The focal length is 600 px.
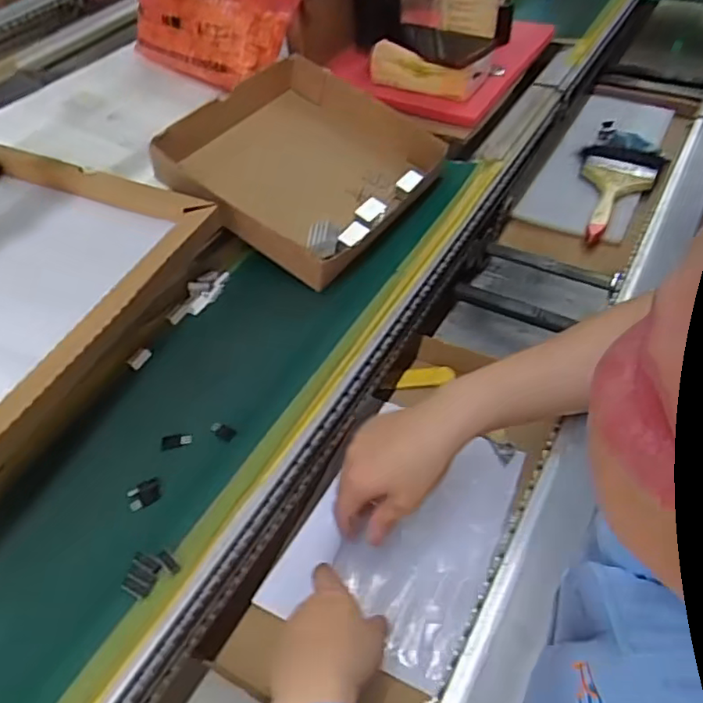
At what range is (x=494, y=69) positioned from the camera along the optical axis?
2.590 ft

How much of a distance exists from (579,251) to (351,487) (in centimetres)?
48.1

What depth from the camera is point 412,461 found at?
43.3cm

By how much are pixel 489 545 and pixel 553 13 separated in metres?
0.957

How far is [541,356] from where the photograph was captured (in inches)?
17.45

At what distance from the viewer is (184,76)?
0.759m

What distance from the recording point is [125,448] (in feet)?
1.540

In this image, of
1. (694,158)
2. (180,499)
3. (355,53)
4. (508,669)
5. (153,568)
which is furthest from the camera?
(355,53)

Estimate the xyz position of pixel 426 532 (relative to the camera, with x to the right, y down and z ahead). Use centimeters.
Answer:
(6.5, 15.9, 52.2)

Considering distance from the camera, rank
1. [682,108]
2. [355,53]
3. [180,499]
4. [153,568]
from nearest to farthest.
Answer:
[153,568], [180,499], [355,53], [682,108]

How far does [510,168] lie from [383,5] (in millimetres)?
336

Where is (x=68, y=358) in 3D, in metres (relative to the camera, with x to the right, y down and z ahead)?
(-0.198, 0.005, 0.417)

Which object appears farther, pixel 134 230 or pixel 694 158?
pixel 694 158

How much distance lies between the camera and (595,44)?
2.973 feet

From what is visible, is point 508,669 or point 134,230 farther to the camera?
point 134,230

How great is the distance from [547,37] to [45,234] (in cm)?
75.8

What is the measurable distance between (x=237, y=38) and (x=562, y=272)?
47.2 centimetres

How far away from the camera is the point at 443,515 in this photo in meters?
0.530

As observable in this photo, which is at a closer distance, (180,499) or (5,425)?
(5,425)

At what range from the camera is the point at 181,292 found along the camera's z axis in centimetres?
58.0

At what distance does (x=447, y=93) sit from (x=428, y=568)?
0.569m

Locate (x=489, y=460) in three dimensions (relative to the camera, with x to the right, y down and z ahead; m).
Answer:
(0.129, 0.102, 0.558)

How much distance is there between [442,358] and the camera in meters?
0.628
